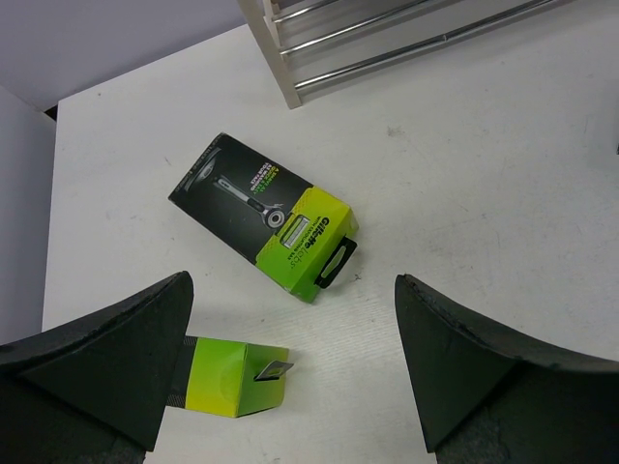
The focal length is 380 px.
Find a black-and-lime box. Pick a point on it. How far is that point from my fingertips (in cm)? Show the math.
Where the fingertips would meet: pixel (294, 280), depth ≈ 14.9 cm
Black-and-lime box: pixel (291, 227), depth ≈ 36.2 cm
Forward = object depth - fingertip depth = 36.2 - 14.9 = 21.3 cm
Right of the fingertips ≈ -1.0 cm
Down from the fingertips ≈ -2.5 cm
Straight-line distance = √(forward² + right² + down²) = √(21.3² + (-1.0)² + (-2.5)²) = 21.5 cm
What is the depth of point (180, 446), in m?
0.376
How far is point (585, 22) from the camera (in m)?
0.404
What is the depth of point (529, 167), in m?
0.371
